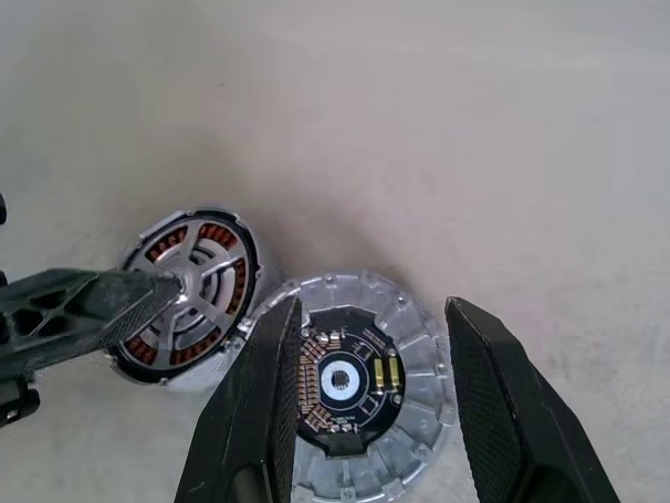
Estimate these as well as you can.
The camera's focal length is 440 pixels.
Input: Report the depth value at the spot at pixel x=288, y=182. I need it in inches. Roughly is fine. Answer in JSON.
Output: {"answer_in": 10}
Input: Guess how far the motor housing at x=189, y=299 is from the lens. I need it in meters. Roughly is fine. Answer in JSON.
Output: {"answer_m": 0.19}
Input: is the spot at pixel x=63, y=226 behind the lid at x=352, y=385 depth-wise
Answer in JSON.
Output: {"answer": true}
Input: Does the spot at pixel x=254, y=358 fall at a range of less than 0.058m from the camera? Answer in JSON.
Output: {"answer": false}
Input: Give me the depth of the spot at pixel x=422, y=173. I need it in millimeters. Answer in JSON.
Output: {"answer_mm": 222}
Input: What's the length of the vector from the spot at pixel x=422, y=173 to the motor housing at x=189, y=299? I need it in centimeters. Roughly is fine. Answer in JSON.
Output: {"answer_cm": 13}
